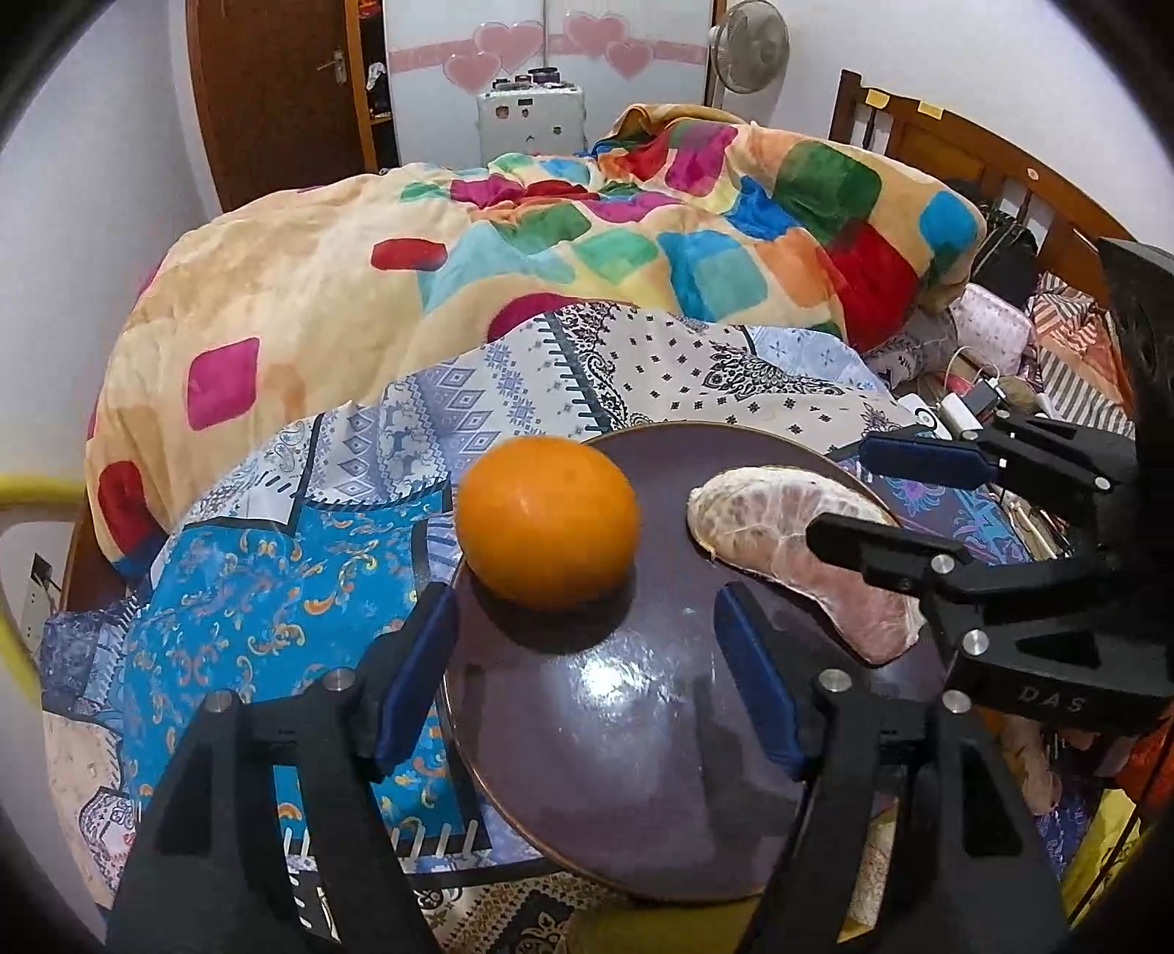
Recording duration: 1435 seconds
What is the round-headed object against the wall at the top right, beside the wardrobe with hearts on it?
It is an electric fan.
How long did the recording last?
The recording lasted 1435 seconds.
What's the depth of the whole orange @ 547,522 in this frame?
5.3 inches.
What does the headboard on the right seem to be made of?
Brown wood
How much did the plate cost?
I can't tell the plate's price from the photo.
